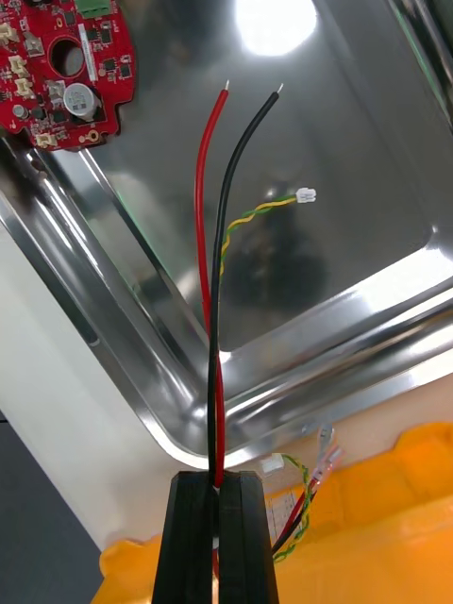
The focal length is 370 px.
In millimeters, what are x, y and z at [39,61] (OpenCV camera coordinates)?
(-98, -131, 201)

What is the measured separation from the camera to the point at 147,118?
0.211 metres

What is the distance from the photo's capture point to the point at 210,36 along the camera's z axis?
0.196 meters

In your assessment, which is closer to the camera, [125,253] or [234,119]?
[234,119]

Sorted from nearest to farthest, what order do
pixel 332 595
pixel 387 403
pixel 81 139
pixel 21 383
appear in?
pixel 332 595
pixel 81 139
pixel 387 403
pixel 21 383

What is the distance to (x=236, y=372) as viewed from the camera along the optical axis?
0.241m

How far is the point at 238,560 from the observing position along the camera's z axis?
0.078 meters

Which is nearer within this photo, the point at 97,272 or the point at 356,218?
the point at 356,218

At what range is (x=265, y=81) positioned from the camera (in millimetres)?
197

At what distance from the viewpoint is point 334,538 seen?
0.186m

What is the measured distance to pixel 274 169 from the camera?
0.208 metres

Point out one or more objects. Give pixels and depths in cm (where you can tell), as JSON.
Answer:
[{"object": "cable", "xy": [212, 283]}, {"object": "metal tray", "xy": [368, 114], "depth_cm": 19.4}]

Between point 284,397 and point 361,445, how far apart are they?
0.065 m

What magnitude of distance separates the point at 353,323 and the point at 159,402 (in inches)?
5.03

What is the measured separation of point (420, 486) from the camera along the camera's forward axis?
190mm

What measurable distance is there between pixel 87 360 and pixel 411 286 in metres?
0.212

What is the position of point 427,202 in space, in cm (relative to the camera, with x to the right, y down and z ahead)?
(11.3, -5.4, 20.0)

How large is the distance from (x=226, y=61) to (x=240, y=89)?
0.62 inches
